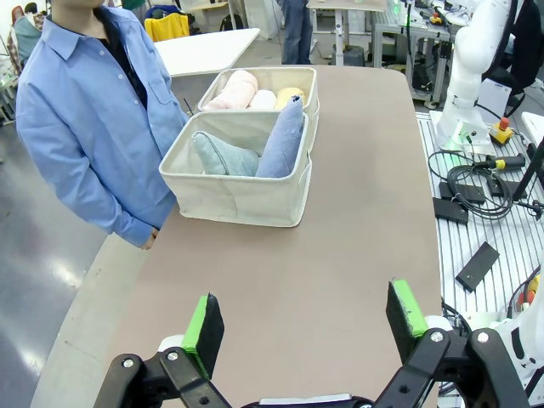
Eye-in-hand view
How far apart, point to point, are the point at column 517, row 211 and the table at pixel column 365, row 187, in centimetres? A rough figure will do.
approx. 55 cm

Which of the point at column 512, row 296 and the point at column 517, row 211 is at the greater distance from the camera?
the point at column 517, row 211

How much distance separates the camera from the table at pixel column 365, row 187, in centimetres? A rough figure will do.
approx. 68 cm

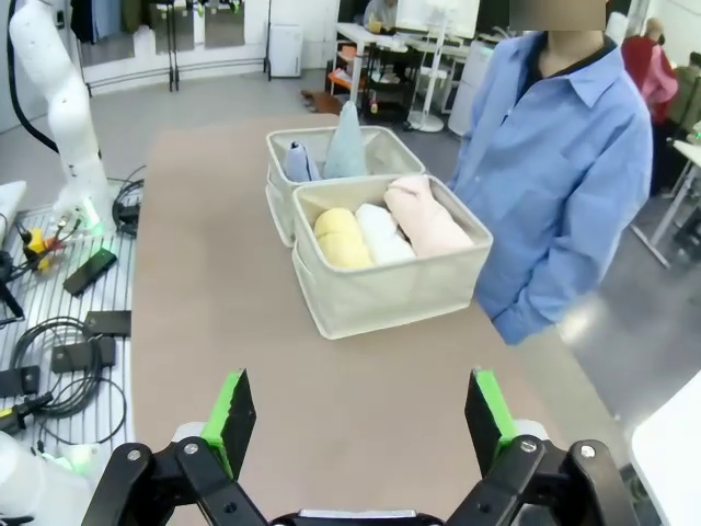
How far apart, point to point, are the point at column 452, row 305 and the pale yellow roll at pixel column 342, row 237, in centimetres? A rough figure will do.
approx. 22 cm

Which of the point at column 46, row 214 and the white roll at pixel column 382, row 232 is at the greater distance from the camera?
the point at column 46, row 214

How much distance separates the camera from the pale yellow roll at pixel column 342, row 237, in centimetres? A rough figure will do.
approx. 67 cm

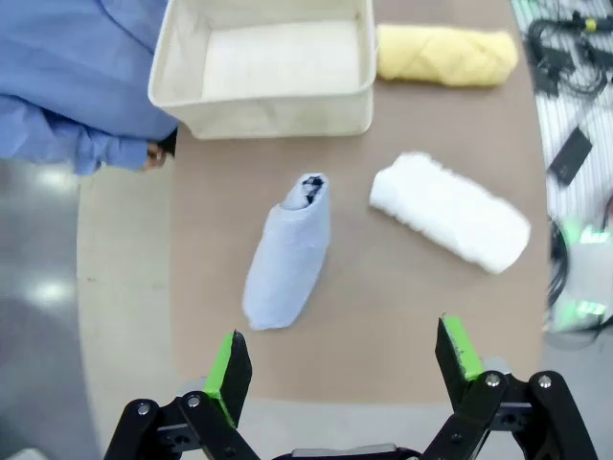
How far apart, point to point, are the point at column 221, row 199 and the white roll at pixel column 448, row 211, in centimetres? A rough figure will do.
approx. 32 cm

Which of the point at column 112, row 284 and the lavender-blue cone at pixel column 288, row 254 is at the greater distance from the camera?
the point at column 112, row 284

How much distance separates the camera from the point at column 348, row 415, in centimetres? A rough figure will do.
approx. 124 cm

